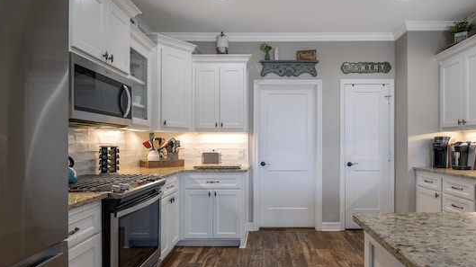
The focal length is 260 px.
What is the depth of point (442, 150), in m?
3.230
